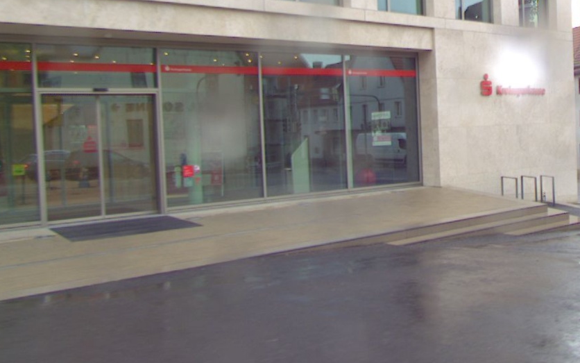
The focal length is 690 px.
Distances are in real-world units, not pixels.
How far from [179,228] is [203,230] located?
0.61m

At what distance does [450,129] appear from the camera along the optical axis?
1766cm

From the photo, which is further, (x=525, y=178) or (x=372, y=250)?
(x=525, y=178)

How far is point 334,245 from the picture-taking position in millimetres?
9974

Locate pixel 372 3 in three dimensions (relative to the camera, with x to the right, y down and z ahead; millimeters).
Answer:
(1983, -4050, 16076)

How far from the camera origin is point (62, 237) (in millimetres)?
12178

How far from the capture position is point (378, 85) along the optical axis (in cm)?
6077

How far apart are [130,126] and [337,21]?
97.4ft

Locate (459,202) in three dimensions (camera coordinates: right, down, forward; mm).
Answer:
(3388, 406, 13424)

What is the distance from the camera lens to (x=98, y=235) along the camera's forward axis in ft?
39.7

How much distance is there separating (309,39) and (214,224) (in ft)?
16.5

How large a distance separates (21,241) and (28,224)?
191cm

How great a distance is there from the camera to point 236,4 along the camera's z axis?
14.1m

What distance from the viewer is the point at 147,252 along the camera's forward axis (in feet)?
33.1

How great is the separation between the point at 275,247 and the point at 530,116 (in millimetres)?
12619

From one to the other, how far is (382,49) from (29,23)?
8.33 meters

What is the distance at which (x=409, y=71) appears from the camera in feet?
58.2

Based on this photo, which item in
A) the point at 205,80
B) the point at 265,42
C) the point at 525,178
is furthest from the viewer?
the point at 205,80

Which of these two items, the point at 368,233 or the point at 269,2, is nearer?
the point at 368,233

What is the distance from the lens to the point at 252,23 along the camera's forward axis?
14441mm

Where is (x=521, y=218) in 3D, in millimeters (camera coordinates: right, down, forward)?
(4124, 648, 11870)

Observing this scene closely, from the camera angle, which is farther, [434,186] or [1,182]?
[434,186]

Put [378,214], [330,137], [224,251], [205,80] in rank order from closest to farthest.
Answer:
[224,251]
[378,214]
[205,80]
[330,137]
